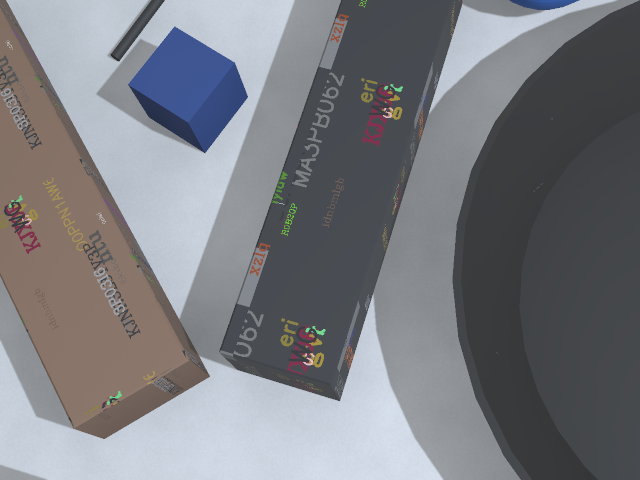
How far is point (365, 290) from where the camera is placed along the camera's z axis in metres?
0.358

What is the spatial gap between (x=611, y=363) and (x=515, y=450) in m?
0.067

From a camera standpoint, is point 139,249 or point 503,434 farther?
point 139,249

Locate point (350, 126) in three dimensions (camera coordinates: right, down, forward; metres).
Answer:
(0.012, -0.043, 0.366)

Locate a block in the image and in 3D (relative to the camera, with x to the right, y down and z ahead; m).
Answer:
(189,89), at (-0.052, -0.060, 0.385)

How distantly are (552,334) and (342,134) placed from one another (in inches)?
4.37

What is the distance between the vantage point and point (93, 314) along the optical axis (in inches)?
13.97

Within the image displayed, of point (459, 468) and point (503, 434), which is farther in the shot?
point (459, 468)

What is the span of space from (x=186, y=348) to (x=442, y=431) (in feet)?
0.334

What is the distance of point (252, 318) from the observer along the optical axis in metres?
0.347

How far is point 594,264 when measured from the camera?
1.230 ft

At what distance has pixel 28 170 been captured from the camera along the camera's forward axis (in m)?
0.376

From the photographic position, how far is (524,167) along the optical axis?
36.9 cm

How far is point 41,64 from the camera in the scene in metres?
0.432

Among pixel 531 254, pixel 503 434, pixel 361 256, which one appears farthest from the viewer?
pixel 531 254

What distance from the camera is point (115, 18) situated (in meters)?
0.435

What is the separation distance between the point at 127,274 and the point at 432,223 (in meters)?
0.123

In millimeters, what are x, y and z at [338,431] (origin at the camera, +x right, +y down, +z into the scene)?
(7, 74, 369)
